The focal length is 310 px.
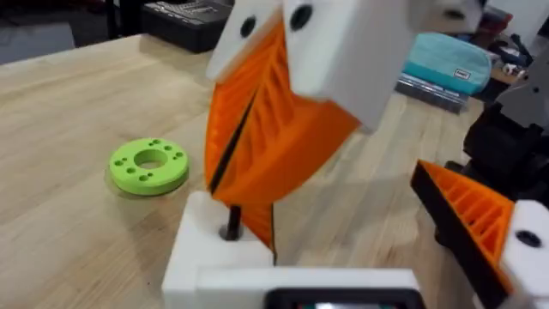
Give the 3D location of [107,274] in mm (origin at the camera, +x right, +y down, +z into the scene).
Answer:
(-147, 104, 279)

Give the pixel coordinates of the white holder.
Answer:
[214,268]

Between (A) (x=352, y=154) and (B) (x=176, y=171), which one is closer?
(B) (x=176, y=171)

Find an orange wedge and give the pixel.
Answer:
(471, 213)

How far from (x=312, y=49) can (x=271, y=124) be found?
0.107 ft

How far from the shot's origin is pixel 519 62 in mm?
1529

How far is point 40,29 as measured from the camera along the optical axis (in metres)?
1.265

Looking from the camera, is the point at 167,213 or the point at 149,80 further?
the point at 149,80

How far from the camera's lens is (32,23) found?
4.142ft

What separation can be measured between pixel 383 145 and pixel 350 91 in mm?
465

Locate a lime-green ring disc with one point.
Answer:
[147,165]

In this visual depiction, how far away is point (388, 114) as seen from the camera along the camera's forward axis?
64.3cm

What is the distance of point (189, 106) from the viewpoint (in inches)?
20.59

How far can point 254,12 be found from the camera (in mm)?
158

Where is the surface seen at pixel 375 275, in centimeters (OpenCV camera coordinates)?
(2.8, 3.2, 8.6)

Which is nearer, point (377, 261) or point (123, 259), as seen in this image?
point (123, 259)

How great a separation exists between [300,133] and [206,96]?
0.472 m

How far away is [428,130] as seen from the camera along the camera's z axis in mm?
622

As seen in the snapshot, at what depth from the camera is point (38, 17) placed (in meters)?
1.330

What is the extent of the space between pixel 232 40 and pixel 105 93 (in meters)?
0.423

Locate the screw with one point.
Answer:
(232, 221)
